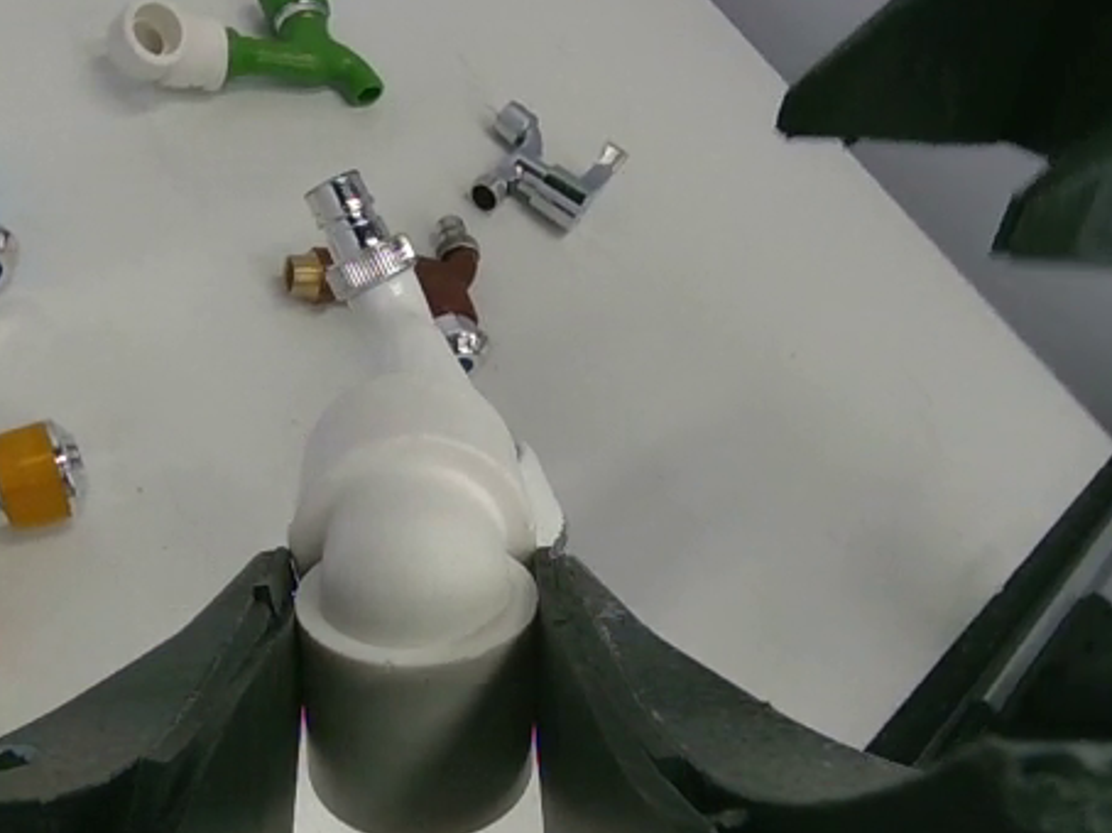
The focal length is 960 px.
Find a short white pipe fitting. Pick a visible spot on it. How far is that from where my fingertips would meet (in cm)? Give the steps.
Where the fingertips would meet: at (424, 574), depth ≈ 14.9 cm
Short white pipe fitting: at (165, 45), depth ≈ 47.3 cm
Ahead = object depth - fingertip depth = 47.3 - 14.9 = 32.4 cm
Right of the fingertips ≈ -13.2 cm
Down from the fingertips ≈ -22.4 cm
Total distance = √(ahead² + right² + down²) = √(32.4² + (-13.2)² + (-22.4)²) = 41.5 cm
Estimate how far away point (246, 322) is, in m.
0.454
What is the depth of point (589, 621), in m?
0.110
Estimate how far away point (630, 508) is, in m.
0.489
